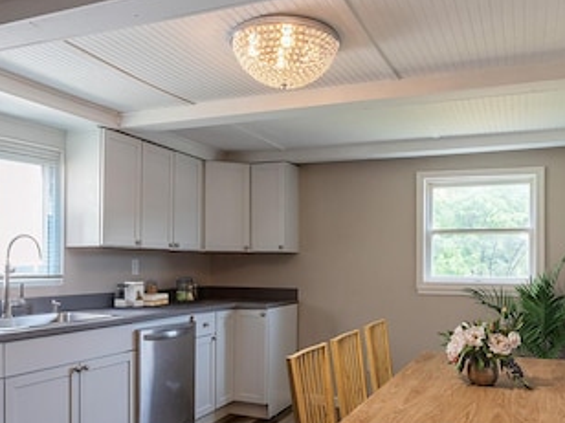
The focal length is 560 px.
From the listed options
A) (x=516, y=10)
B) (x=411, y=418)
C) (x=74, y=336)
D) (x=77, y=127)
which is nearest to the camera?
(x=411, y=418)

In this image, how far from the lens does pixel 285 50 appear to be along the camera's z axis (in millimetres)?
2353

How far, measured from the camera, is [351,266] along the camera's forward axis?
16.0 feet

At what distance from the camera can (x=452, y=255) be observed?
4.62 metres

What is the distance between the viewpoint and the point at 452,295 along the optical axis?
14.9ft

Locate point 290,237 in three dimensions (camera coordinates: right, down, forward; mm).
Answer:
(72, 239, 4924)

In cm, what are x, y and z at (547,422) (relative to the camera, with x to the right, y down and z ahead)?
(89, 71, 183)

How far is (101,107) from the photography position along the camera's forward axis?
3.56 m

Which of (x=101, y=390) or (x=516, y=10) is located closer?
(x=516, y=10)

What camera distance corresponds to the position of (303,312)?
4992 mm

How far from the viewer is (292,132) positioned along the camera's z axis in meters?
4.19

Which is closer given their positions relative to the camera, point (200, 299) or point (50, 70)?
point (50, 70)

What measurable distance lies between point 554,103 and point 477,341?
1739mm

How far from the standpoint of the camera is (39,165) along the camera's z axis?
363 centimetres

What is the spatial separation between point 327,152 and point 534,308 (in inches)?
77.9

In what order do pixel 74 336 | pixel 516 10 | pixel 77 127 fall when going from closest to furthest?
pixel 516 10 → pixel 74 336 → pixel 77 127

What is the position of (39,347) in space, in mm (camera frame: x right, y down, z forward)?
(-1171, 657, 2636)

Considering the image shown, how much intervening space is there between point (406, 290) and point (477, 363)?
7.58ft

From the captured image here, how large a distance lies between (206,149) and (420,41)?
8.34ft

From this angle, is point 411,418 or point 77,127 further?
point 77,127

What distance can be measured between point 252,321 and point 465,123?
215 cm

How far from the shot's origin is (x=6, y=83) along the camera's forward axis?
2910 mm

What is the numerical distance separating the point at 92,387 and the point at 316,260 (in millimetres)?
2485
